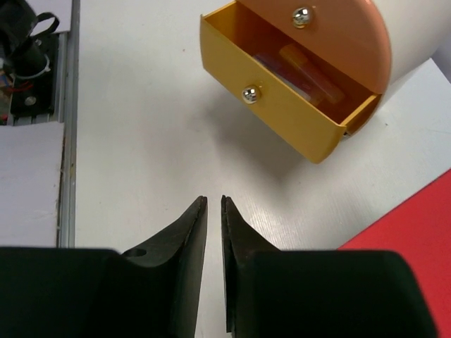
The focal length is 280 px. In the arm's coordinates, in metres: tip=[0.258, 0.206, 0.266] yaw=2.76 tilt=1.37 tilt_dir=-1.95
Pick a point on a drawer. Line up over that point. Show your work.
Drawer: at (234, 33)
Going straight down, the gripper lands at: (214, 272)
Error right in the image ≈ 0.018 m
Error up in the image ≈ 0.296 m
Image right, in the arm's axes = (cos(yaw), sin(yaw)) = (cos(2.76), sin(2.76)) = (-0.928, 0.372)
Image up, in the arm's axes = (-sin(yaw), cos(yaw)) = (-0.372, -0.928)
Move = error right * image right + error up * image up = 0.018 * (-0.928, 0.372) + 0.296 * (-0.372, -0.928) = (-0.127, -0.268) m
New position = tip + move = (0.258, 0.206) + (-0.127, -0.268) = (0.131, -0.062) m
Length of the move = sqrt((-0.127)^2 + (-0.268)^2) = 0.297 m
Lined up before moving (within 0.02 m)? 0.297 >= 0.02, so no
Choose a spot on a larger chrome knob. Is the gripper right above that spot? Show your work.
Larger chrome knob: at (303, 15)
Going straight down, the gripper lands at: (214, 272)
Error right in the image ≈ 0.084 m
Error up in the image ≈ 0.219 m
Image right, in the arm's axes = (cos(yaw), sin(yaw)) = (cos(2.76), sin(2.76)) = (-0.928, 0.372)
Image up, in the arm's axes = (-sin(yaw), cos(yaw)) = (-0.372, -0.928)
Move = error right * image right + error up * image up = 0.084 * (-0.928, 0.372) + 0.219 * (-0.372, -0.928) = (-0.159, -0.172) m
New position = tip + move = (0.258, 0.206) + (-0.159, -0.172) = (0.099, 0.034) m
Length of the move = sqrt((-0.159)^2 + (-0.172)^2) = 0.234 m
Lined up (within 0.02 m)? 0.234 >= 0.02, so no
